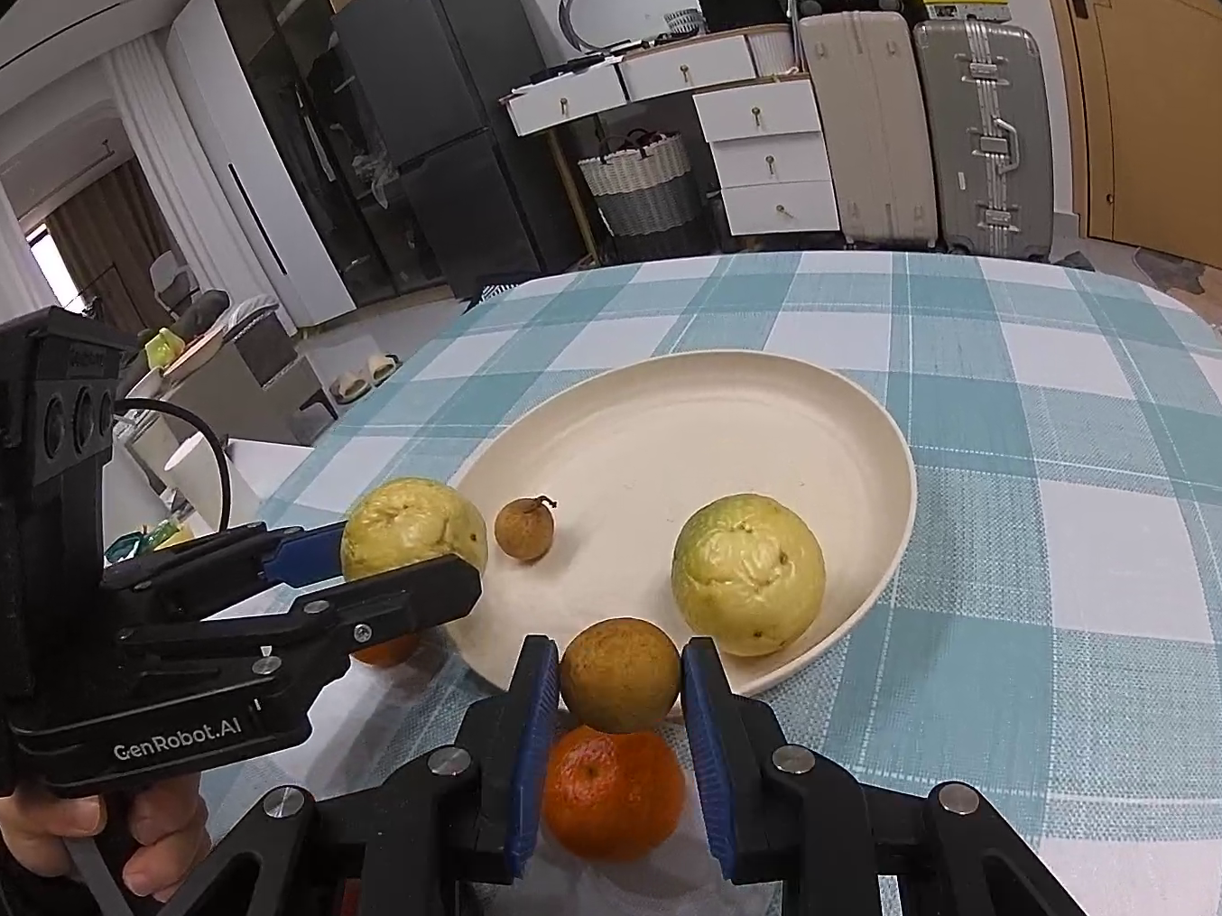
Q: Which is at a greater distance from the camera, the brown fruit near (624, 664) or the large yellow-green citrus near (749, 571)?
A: the large yellow-green citrus
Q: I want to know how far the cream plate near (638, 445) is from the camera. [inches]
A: roughly 11.5 inches
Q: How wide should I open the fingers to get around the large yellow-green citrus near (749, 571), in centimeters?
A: roughly 4.8 centimeters
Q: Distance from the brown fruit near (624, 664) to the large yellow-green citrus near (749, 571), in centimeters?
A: roughly 5.7 centimeters
